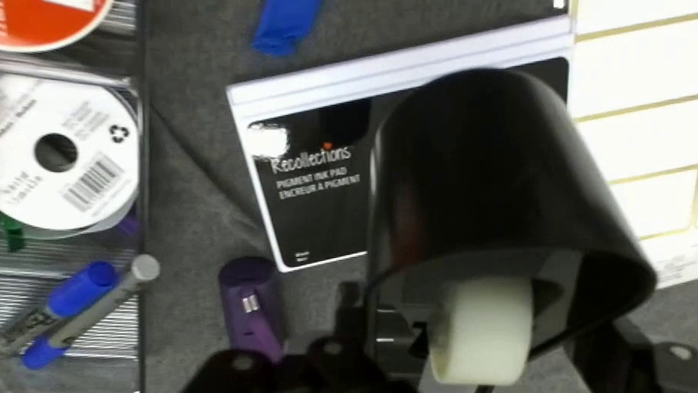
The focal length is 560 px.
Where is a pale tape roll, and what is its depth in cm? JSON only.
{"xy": [67, 200], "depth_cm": 30.2}
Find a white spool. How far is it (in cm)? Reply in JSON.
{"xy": [487, 361], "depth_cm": 15.4}
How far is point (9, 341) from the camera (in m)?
0.37
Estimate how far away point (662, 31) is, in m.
0.33
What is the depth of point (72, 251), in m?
0.33
